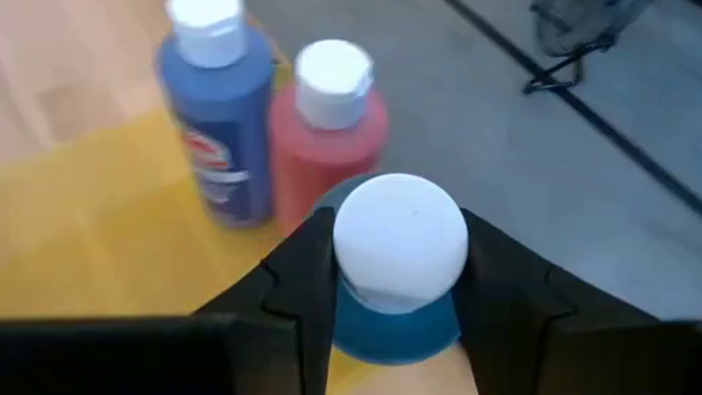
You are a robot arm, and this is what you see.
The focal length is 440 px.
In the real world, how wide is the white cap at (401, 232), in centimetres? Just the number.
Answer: 2.7
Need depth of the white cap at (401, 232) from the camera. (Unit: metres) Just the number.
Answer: 0.088
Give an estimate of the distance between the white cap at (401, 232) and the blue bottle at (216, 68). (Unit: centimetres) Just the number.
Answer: 12.4
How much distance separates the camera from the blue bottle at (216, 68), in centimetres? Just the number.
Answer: 18.0
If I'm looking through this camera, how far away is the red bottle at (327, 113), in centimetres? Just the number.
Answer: 16.2
